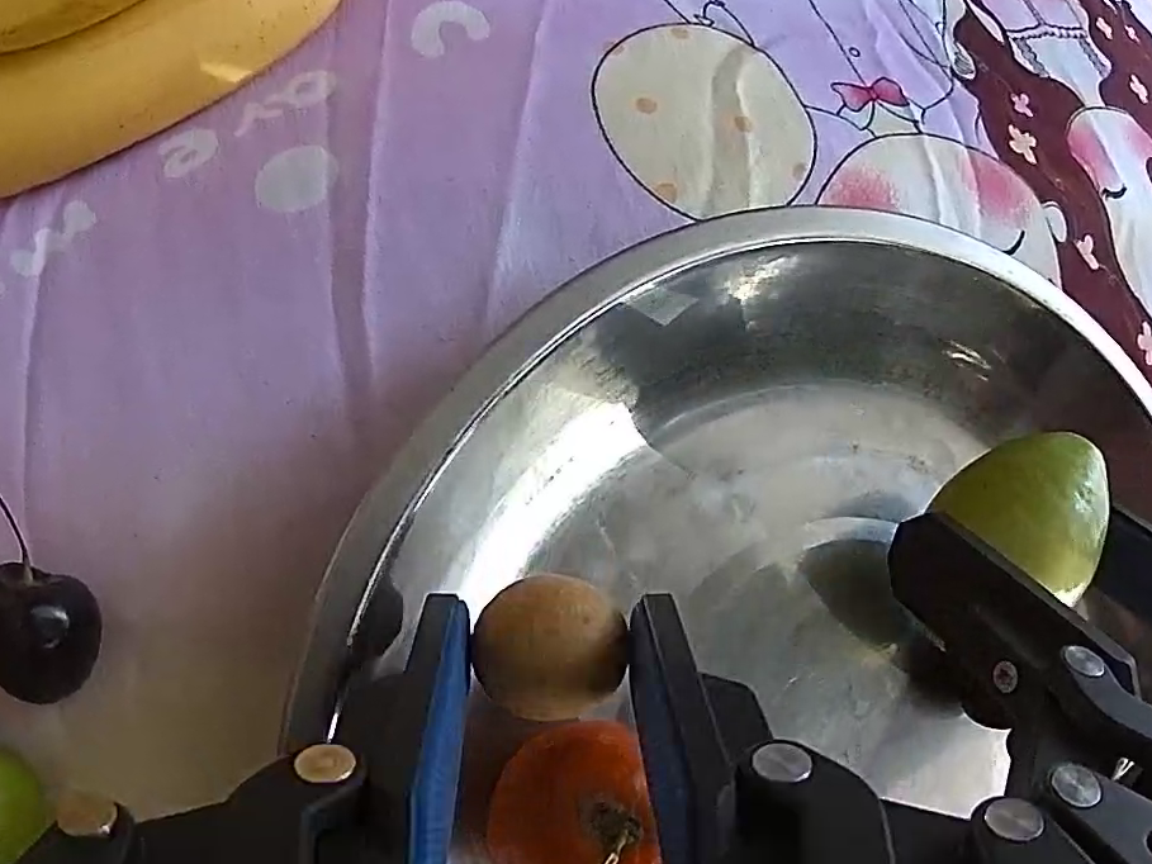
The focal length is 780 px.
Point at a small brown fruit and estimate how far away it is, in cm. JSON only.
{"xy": [548, 637], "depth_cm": 11.3}
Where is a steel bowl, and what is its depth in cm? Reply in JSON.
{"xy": [717, 421], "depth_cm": 16.3}
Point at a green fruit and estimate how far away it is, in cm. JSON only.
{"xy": [1034, 495], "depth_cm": 12.7}
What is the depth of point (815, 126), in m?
0.184
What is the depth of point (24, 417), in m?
0.138
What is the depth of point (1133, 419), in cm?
15.6
